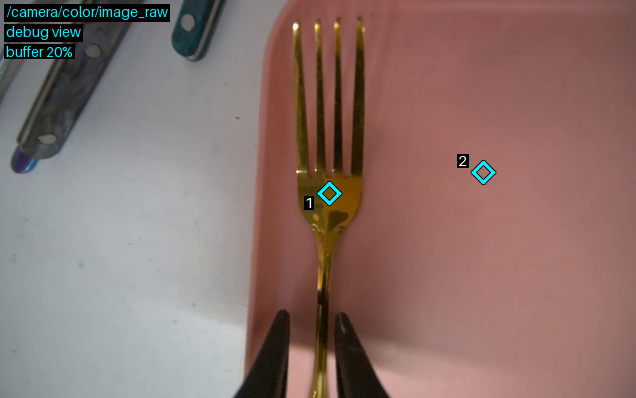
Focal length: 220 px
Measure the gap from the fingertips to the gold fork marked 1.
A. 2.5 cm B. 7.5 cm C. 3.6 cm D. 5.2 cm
D

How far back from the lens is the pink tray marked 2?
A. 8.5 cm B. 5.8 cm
A

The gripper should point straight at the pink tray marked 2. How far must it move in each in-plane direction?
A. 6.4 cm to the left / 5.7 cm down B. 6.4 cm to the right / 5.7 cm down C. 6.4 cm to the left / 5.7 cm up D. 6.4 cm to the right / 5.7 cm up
D

